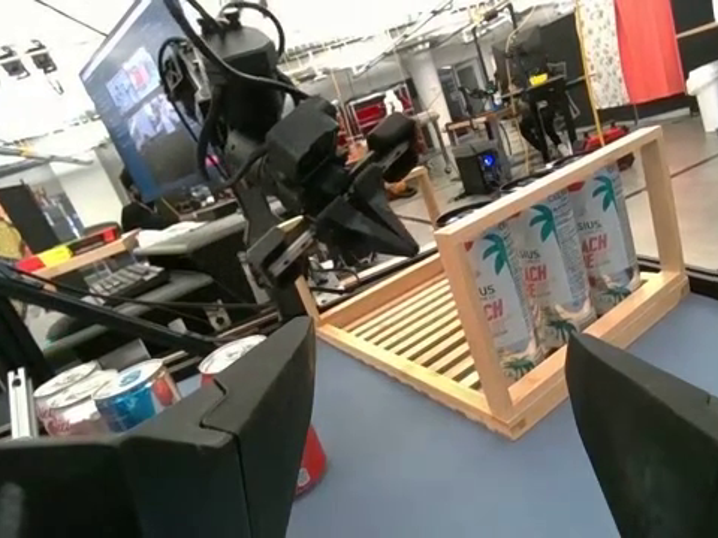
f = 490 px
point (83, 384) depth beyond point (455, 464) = 9.9 cm.
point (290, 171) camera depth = 39.1 cm.
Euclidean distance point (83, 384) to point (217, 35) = 32.2 cm.
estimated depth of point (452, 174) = 544.8 cm.
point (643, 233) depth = 291.1 cm.
